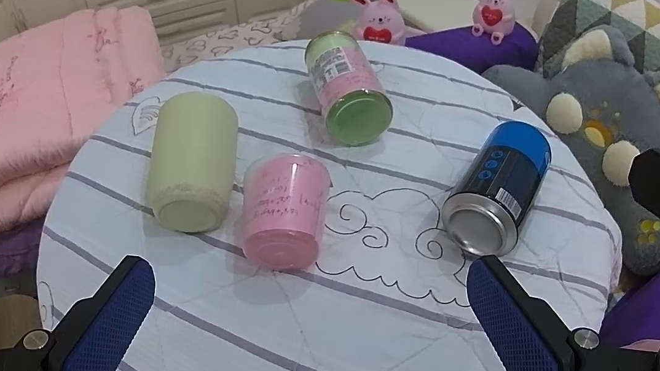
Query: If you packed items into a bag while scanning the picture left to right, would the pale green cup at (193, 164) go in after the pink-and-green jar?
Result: No.
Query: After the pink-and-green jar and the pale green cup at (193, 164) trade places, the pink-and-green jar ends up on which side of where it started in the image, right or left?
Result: Left.
